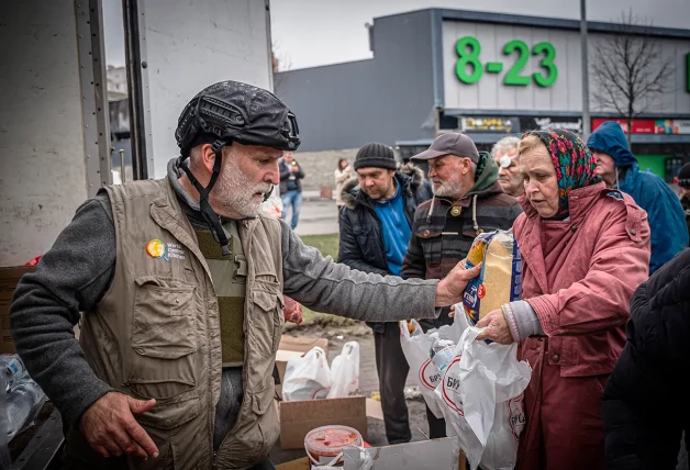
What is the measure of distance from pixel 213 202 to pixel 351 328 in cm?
540

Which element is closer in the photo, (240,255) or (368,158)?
(240,255)

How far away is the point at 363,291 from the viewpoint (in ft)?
8.34

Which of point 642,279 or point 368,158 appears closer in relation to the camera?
point 642,279

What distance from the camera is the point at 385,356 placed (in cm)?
433

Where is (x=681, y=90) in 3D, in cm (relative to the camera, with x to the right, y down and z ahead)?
(1389, -596, 2345)

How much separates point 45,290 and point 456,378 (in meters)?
1.64

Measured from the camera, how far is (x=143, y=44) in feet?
11.4

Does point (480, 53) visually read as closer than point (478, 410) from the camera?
No

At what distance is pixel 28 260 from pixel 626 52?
22036 mm

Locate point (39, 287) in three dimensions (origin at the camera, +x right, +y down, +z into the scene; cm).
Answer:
(-99, 17, 185)

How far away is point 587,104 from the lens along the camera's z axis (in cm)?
1669

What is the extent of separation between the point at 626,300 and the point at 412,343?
4.15ft

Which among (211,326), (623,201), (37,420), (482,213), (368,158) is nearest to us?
(211,326)

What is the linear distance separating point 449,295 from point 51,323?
64.5 inches

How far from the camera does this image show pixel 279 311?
7.45ft

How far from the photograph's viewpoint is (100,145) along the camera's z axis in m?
3.80

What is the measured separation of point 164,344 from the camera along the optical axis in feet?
6.31

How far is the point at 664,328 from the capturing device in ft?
5.06

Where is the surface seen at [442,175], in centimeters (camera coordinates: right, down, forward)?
(66, -41, 387)

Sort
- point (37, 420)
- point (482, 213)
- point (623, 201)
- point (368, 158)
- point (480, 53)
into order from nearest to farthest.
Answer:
point (623, 201), point (37, 420), point (482, 213), point (368, 158), point (480, 53)

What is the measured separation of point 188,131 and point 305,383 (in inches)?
107

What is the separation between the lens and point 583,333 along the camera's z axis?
222 cm
